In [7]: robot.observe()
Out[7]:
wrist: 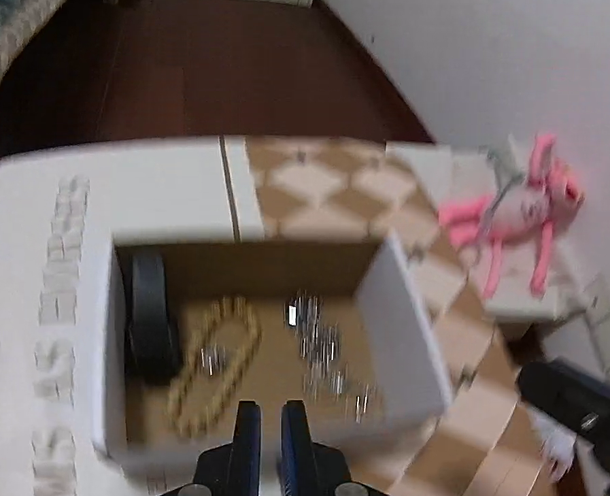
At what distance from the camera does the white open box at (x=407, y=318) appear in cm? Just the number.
24.8
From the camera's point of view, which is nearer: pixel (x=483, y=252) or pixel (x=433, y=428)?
pixel (x=433, y=428)
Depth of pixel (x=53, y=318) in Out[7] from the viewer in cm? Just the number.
24.6
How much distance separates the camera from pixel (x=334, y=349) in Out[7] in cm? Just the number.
28.4
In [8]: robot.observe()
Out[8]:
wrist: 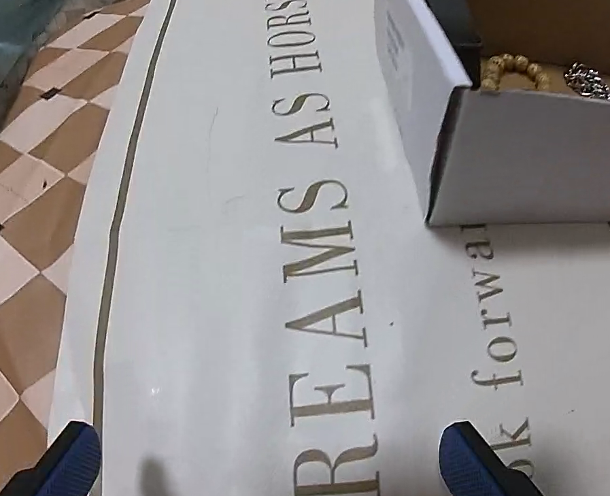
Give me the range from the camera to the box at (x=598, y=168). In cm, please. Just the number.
12.2
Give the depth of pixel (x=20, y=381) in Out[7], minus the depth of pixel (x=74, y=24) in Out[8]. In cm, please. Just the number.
-9.0
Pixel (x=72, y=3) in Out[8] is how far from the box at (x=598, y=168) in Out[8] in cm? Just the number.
48.8
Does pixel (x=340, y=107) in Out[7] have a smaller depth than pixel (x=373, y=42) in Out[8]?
No.
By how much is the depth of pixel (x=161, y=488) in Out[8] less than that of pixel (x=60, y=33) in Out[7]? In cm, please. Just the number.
128.0
